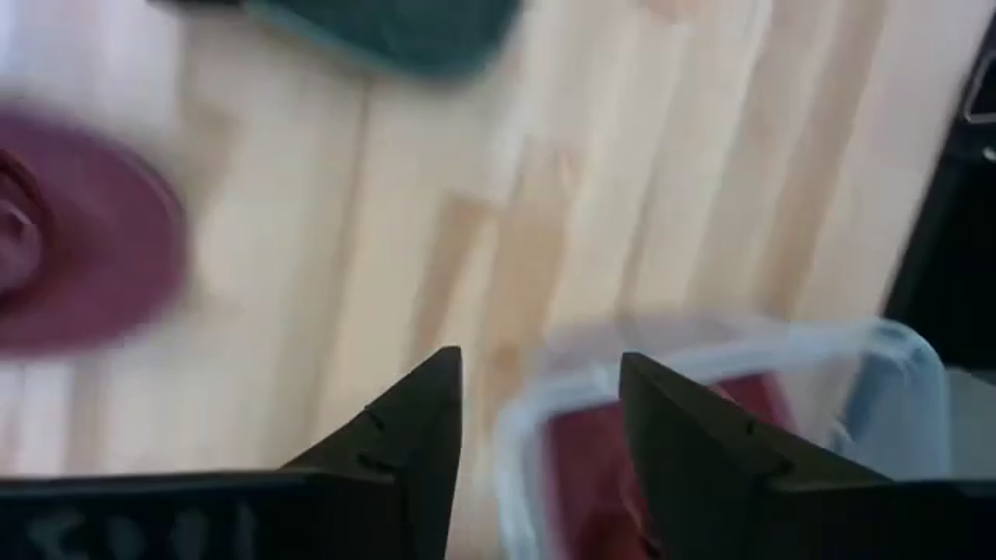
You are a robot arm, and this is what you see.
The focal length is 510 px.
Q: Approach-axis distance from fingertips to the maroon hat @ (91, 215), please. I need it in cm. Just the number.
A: 21.6
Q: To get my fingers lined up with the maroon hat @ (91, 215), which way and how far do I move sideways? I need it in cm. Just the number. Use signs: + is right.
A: -27.3
